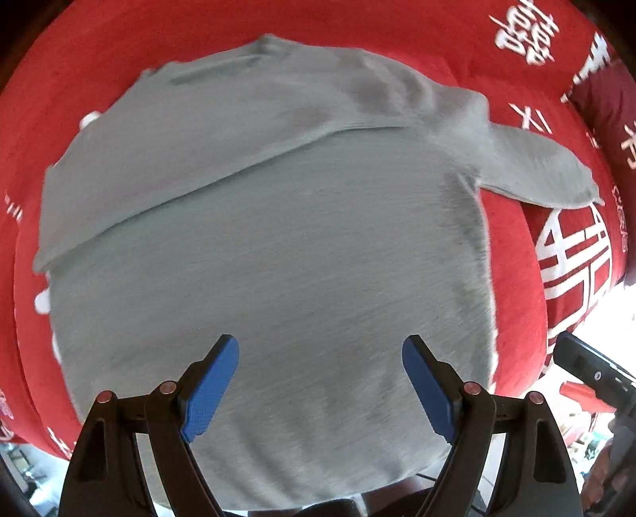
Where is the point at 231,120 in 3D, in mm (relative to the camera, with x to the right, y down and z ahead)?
(-83, -140, 185)

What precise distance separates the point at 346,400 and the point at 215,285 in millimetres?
136

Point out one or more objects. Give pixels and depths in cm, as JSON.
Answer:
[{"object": "grey sweater", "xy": [270, 247], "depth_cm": 17.7}, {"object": "red cloth", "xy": [513, 286], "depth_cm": 21.4}]

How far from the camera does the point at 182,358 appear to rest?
0.163 metres

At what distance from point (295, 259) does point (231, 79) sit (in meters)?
0.221

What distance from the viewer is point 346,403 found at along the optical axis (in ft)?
0.572

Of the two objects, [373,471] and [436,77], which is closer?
[373,471]

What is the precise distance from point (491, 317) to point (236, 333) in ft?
0.769

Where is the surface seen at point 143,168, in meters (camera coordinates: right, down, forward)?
(-0.162, -0.094, 0.165)

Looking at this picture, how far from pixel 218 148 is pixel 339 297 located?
16.2 centimetres

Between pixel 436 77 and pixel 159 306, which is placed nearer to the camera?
pixel 159 306

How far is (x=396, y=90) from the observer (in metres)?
0.206

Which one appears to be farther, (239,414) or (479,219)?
(479,219)

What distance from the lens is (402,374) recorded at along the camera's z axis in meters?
0.180

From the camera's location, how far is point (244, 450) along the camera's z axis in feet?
0.516

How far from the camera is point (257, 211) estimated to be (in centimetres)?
17.8

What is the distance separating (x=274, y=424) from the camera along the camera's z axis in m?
0.165

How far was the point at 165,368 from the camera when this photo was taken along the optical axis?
16.1cm
